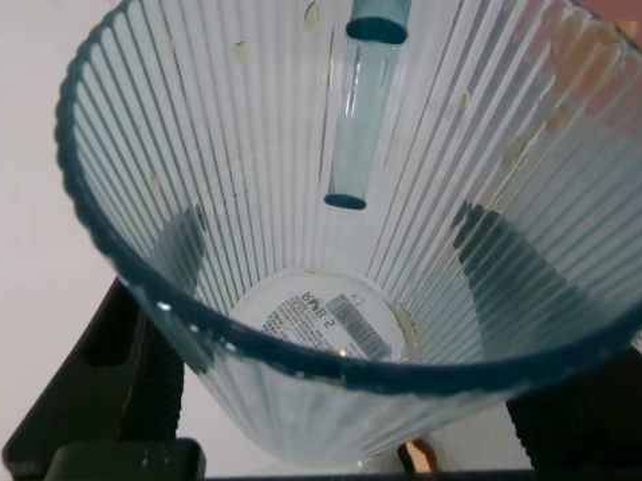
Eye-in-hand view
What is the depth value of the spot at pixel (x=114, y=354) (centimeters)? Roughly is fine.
About 8 cm.
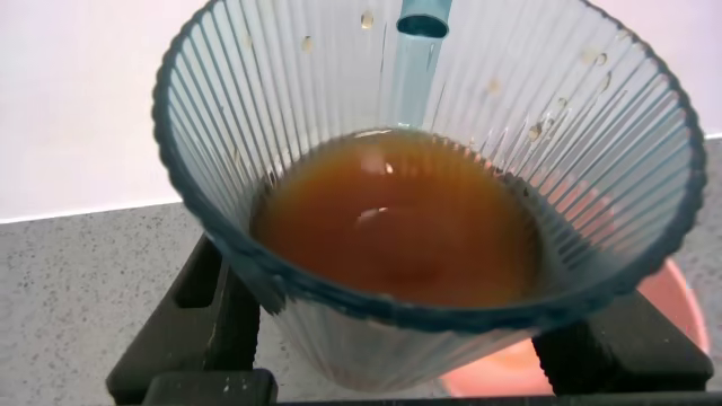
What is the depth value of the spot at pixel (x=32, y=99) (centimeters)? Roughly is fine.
About 26 cm.
